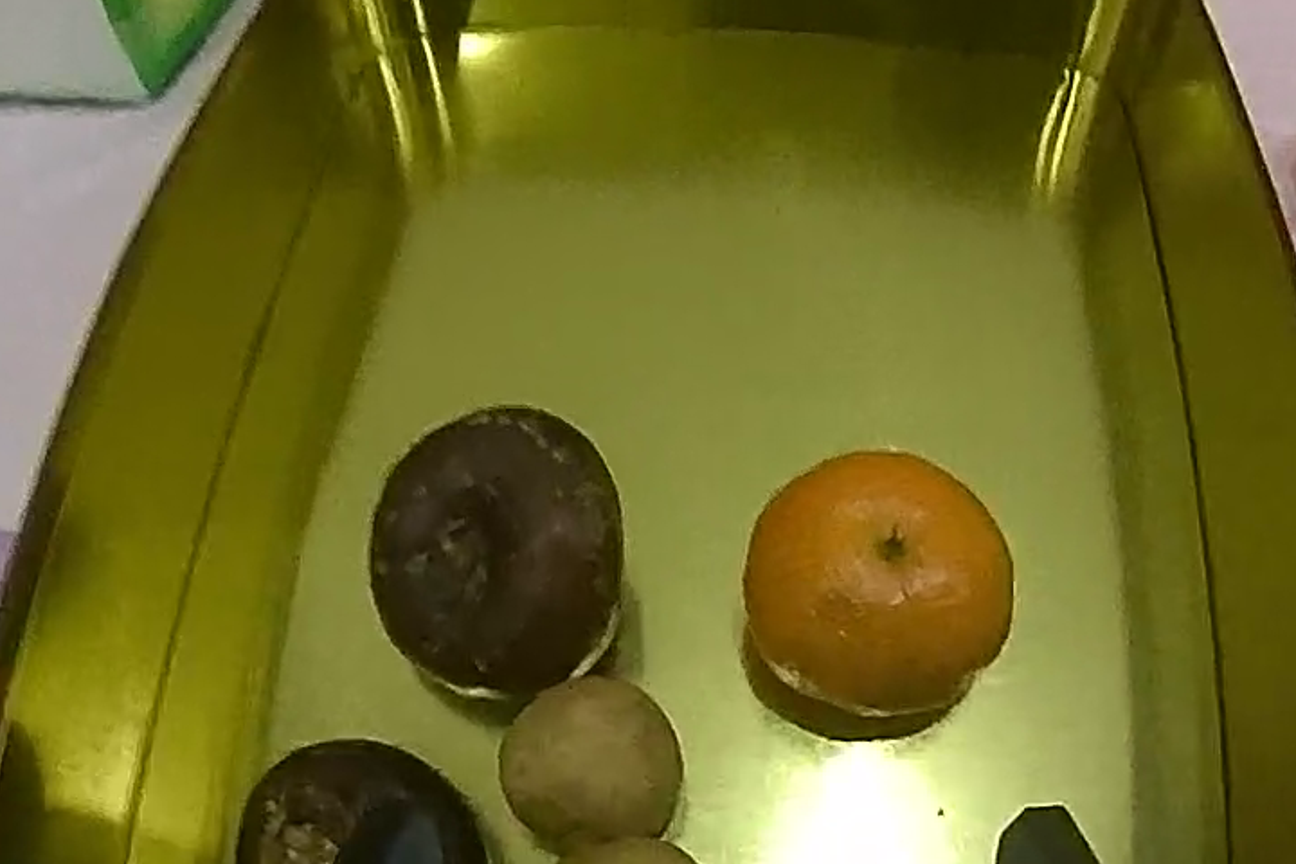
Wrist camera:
In image coordinates where x increases rightward, what sign, negative or positive, does the horizontal displacement from the large orange at (882, 585) to the dark brown fruit at (492, 537) have?
negative

After releasing the large orange at (882, 585), which way in the camera image should the wrist move to get to the dark brown fruit at (492, 537), left or right?
left

